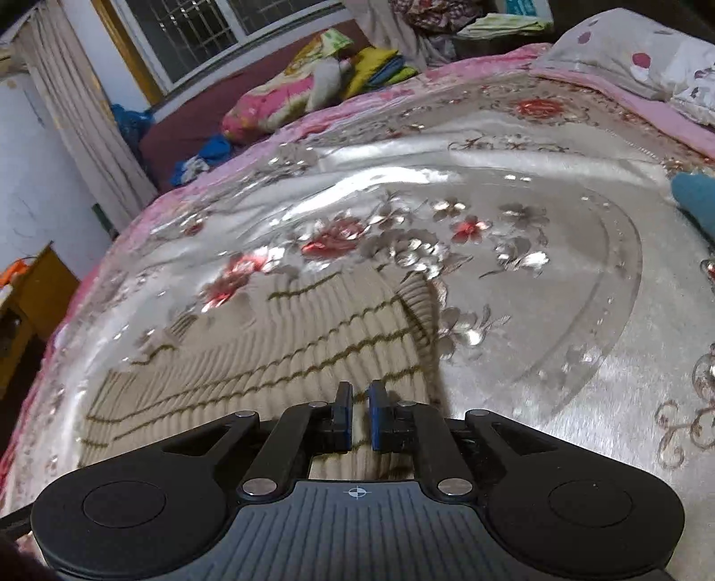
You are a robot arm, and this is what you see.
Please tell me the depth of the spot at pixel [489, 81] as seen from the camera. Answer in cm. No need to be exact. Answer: roughly 60 cm
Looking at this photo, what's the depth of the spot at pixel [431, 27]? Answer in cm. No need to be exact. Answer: roughly 122 cm
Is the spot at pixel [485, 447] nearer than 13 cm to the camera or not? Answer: yes
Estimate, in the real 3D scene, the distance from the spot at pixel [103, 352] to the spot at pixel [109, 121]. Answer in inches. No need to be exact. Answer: roughly 83 in
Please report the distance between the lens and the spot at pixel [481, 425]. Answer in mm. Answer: roughly 80 mm
